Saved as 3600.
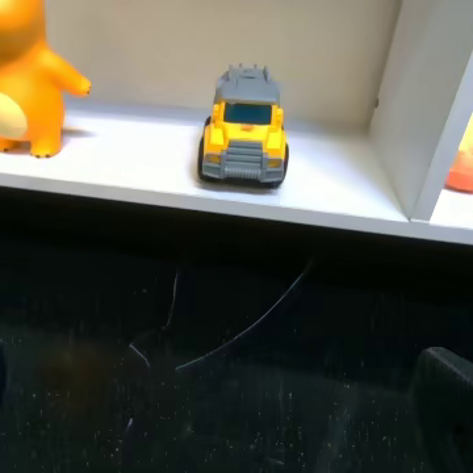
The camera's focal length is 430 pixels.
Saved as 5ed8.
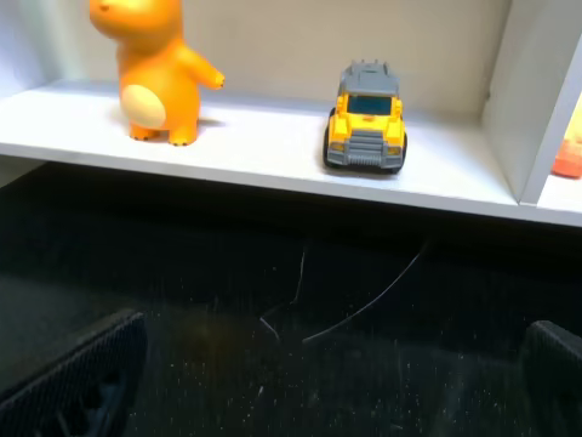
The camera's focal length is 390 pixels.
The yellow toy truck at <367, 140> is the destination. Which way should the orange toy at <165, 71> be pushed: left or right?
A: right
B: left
A

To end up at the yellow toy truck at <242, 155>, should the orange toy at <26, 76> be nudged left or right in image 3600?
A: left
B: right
B

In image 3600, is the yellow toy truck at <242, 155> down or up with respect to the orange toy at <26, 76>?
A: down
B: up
A

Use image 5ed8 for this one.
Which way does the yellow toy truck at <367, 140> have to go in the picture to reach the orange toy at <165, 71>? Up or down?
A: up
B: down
A

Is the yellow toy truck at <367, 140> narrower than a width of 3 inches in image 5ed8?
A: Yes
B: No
A

